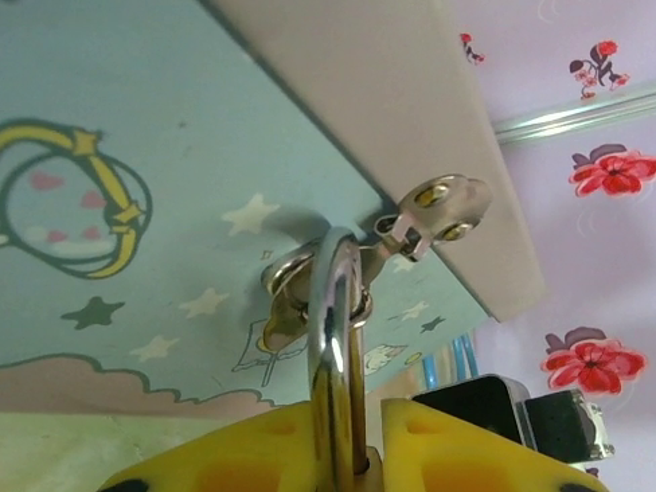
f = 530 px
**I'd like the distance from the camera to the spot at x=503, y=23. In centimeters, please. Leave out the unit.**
64.1

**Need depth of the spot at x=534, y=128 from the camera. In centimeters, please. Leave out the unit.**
79.7

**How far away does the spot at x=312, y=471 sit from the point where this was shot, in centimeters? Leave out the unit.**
6.9

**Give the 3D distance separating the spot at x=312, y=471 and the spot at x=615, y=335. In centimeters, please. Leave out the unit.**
70.1

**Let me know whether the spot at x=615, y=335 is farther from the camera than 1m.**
nope

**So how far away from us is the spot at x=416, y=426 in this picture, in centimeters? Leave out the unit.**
8.0

